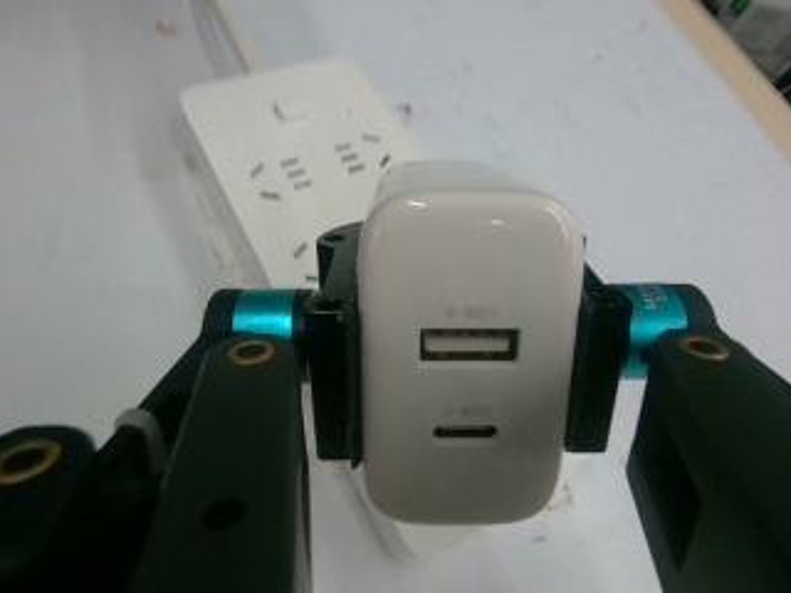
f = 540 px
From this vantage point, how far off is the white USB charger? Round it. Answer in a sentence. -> The camera sees the white USB charger at a depth of 8cm.
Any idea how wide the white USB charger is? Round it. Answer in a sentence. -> The physical width of the white USB charger comes out to 3cm.
